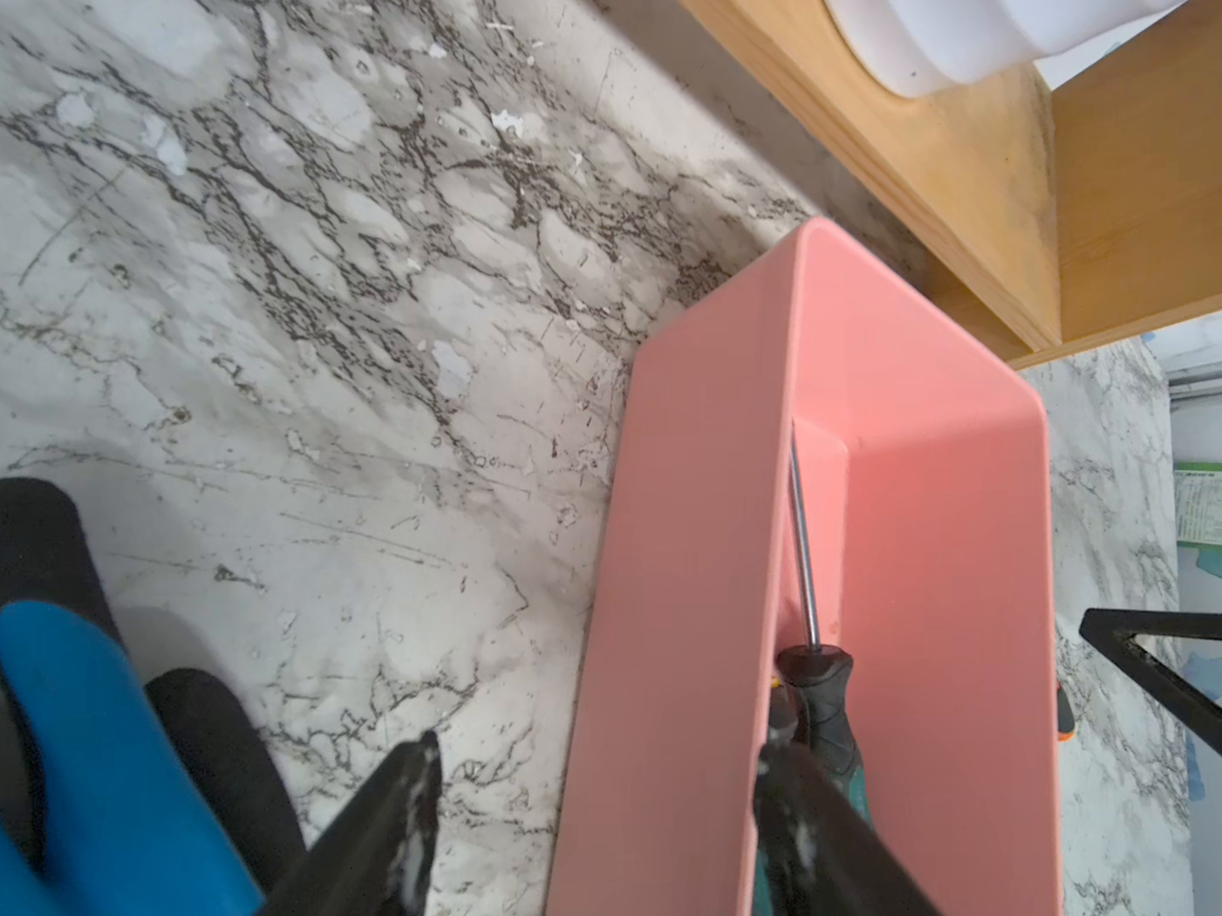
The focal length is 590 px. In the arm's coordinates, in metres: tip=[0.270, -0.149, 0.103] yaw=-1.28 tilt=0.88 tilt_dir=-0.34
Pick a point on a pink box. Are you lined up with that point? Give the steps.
Pink box: at (818, 346)
Going straight down, the gripper lands at: (406, 681)
Gap right in the picture: about 0.132 m
Gap up in the picture: about 0.106 m
Picture right, in the arm's axes = (cos(yaw), sin(yaw)) = (cos(-1.28), sin(-1.28)) = (0.287, -0.958)
Picture up, in the arm's axes = (-sin(yaw), cos(yaw)) = (0.958, 0.287)
Move = gap right * picture right + gap up * picture up = 0.132 * (0.287, -0.958) + 0.106 * (0.958, 0.287) = (0.139, -0.096) m
Goal = tip + move = (0.270, -0.149) + (0.139, -0.096) = (0.409, -0.245) m
Length of the move = sqrt(0.139^2 + (-0.096)^2) = 0.169 m
Lined up (within 0.02 m)? 0.169 >= 0.02, so no
